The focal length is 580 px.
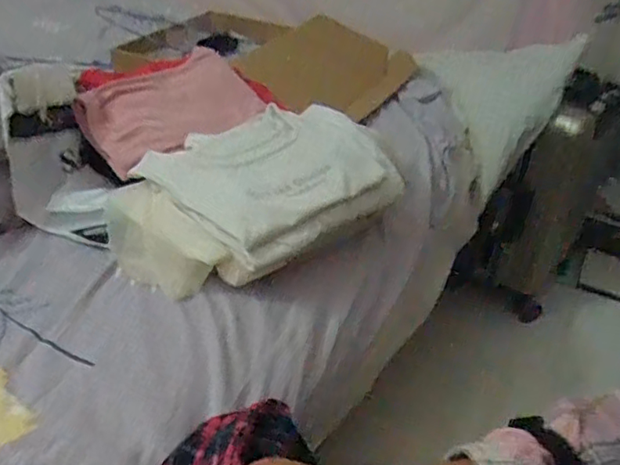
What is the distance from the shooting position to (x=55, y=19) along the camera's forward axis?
1709 millimetres

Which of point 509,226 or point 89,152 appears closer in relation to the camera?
point 89,152

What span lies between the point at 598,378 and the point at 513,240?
1.504 feet

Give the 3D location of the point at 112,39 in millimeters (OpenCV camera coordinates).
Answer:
(-492, -480, 1435)

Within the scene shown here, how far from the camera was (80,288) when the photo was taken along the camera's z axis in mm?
723

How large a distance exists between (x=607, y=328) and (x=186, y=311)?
1.24 metres

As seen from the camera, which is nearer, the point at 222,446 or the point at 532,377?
the point at 222,446

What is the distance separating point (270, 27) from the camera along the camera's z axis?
5.020 feet

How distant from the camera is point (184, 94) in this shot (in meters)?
1.04

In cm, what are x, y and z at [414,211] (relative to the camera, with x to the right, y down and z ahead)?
(20.4, -4.0, 112.5)

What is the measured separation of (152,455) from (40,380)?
0.15 metres

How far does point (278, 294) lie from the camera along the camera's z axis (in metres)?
0.73

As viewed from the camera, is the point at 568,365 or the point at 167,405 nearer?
the point at 167,405

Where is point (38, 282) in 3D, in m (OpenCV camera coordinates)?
(-0.340, 0.062, 0.724)

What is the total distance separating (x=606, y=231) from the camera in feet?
4.96

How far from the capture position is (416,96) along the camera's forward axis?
4.111 feet

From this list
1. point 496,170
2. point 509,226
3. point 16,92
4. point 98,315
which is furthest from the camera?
point 509,226

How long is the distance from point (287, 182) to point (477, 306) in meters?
0.83

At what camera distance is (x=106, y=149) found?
894mm

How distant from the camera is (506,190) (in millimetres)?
1277

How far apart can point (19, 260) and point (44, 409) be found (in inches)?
10.15

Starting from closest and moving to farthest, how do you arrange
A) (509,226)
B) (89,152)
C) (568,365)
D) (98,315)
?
(98,315) < (89,152) < (509,226) < (568,365)

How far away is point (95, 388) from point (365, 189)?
1.351 ft
